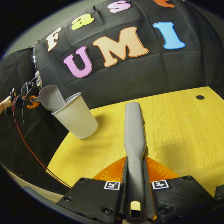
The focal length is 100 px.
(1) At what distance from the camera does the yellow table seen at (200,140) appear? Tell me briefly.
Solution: 0.27 m, roughly.
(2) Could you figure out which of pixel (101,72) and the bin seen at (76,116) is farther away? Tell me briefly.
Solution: Probably pixel (101,72).
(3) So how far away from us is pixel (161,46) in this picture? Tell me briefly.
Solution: 0.58 m or so.
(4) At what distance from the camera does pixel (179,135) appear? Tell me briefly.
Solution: About 0.34 m.
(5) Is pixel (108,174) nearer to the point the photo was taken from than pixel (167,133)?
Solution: Yes.
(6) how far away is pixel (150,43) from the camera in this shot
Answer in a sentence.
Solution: Its depth is about 0.60 m.
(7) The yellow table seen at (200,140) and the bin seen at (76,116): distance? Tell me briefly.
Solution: Approximately 0.65 m.
